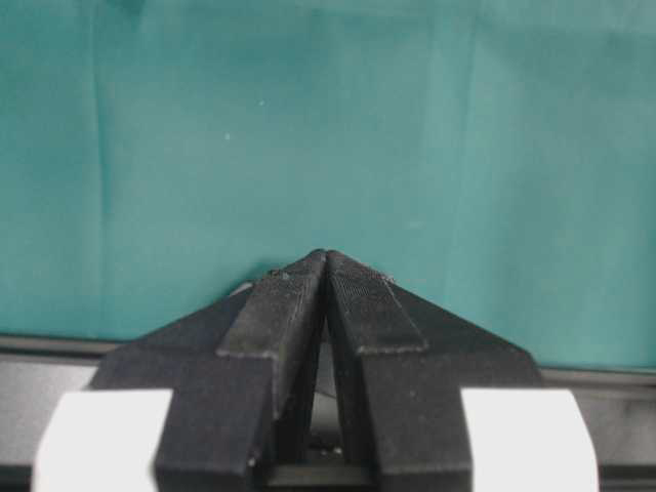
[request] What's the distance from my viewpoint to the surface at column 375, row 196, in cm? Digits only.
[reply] 29.9
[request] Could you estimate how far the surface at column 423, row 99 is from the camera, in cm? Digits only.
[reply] 29.1
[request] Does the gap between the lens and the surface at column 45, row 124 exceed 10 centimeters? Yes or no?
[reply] Yes.
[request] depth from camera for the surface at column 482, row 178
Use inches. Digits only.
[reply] 11.8
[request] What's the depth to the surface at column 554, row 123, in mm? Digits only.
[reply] 297
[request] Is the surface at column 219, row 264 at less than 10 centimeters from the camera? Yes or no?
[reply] No.
